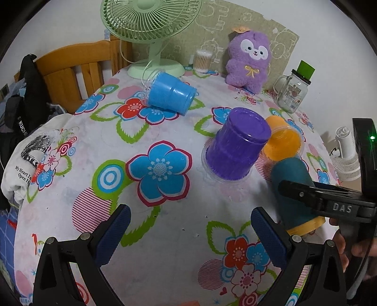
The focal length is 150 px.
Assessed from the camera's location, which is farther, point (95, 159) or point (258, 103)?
point (258, 103)

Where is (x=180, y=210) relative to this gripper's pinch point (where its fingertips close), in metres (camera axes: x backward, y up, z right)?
(-0.030, -0.018, -0.010)

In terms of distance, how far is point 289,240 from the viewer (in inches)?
2.42

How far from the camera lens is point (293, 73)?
11.27 inches

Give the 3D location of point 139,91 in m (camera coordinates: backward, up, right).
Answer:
(-0.286, 0.165, -0.115)

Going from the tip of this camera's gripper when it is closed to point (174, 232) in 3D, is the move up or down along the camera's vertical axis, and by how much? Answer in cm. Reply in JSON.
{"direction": "down", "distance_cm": 3.9}

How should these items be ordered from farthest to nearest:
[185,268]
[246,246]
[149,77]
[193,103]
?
[193,103] → [149,77] → [246,246] → [185,268]

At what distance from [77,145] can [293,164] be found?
32.7 cm

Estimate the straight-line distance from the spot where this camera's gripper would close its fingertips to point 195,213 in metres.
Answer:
0.038

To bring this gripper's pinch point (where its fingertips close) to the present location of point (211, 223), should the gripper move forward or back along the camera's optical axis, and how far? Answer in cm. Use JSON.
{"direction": "forward", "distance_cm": 2.6}

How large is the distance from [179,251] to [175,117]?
0.698 feet

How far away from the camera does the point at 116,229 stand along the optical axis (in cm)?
8.3

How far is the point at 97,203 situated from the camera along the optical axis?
145 millimetres

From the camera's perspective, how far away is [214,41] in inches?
13.63

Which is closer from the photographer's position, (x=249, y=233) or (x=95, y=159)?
(x=249, y=233)

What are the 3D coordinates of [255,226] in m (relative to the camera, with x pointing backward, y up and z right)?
(-0.099, -0.049, 0.052)

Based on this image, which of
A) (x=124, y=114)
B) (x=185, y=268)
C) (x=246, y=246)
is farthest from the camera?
(x=124, y=114)

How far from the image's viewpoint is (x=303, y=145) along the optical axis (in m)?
0.182

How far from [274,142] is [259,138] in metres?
0.152

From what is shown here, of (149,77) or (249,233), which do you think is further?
(149,77)

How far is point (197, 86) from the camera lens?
1.107 ft

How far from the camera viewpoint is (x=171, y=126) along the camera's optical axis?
234mm

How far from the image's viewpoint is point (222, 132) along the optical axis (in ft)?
0.525

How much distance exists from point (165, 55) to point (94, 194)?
496 mm

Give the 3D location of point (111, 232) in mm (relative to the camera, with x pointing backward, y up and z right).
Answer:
(-75, -44, -50)

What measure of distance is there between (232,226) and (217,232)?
0.069 feet

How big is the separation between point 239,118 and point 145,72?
1.035 ft
